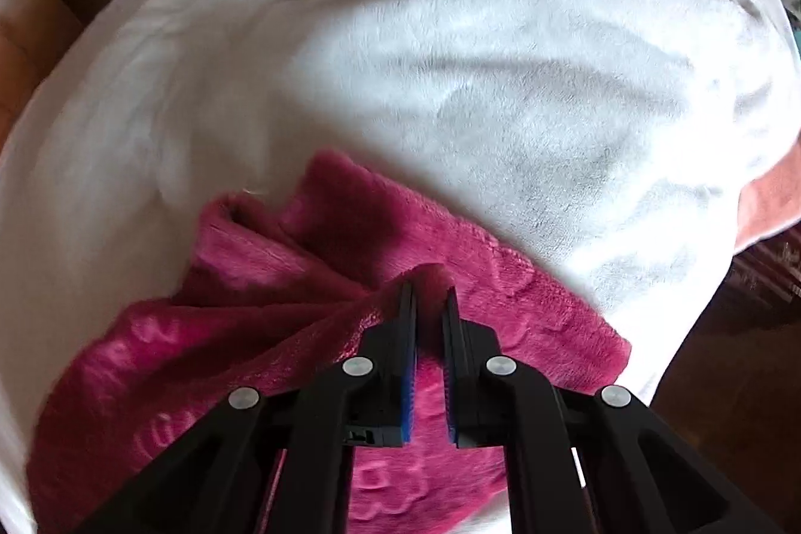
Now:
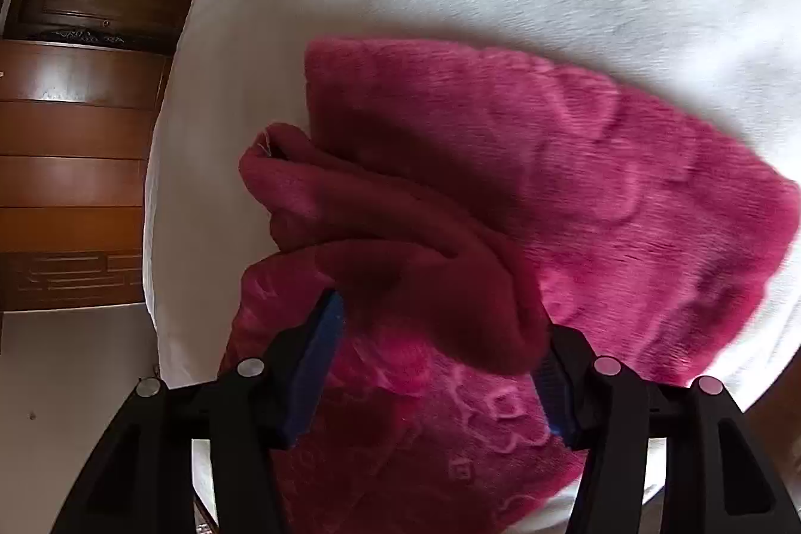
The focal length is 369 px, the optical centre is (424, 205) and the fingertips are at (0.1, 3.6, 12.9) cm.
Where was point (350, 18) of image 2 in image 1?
[337, 129]
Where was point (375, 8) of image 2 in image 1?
[363, 132]
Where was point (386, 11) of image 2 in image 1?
[372, 139]
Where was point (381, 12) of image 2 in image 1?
[367, 138]
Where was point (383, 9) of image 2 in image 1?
[370, 137]
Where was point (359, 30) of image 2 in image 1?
[348, 147]
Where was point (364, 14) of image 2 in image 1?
[351, 132]
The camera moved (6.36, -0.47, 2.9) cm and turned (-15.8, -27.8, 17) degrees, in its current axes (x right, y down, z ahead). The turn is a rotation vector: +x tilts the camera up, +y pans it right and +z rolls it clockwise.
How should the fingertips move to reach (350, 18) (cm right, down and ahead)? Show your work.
Match in image 1: (337, 129)
Lens distortion: noticeable, but triangulation still works here
Without the rotation = (337, 129) rotated by (15.8, 27.8, -17) degrees = (482, 19)
Shift in x = 482 - 350 = 132 px
Pixels from centre = 482 - 424 = 58 px
Depth = (focal length · move right - pixels from centre · move ahead) / shift = (369 · 6.36 - 58 · 2.9) / 132 = (2346.84 - 168.2) / 132 = 2178.64 / 132 = 16.5 cm
Right of the camera ≈ -3.7 cm
Down from the camera ≈ -9.4 cm
Offset = (right, down, depth) - fingertips = (-3.7, -9.4, 16.5) - (0.1, 3.6, 12.9) = (-3.8, -13.0, 3.6) cm
Between the fingers? no
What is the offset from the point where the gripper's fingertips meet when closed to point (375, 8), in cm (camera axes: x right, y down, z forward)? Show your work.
Match in image 1: (363, 132)
Lens distortion: noticeable, but triangulation still works here
Without the rotation = (363, 132) rotated by (15.8, 27.8, -17) degrees = (509, 9)
Shift in x = 509 - 375 = 134 px
Pixels from centre = 509 - 424 = 85 px
Depth = (focal length · move right - pixels from centre · move ahead) / shift = (369 · 6.36 - 85 · 2.9) / 134 = (2346.84 - 246.5) / 134 = 2100.34 / 134 = 15.7 cm
Right of the camera ≈ -2.3 cm
Down from the camera ≈ -9.4 cm
Offset = (right, down, depth) - fingertips = (-2.3, -9.4, 15.7) - (0.1, 3.6, 12.9) = (-2.4, -13.0, 2.8) cm
Between the fingers? no
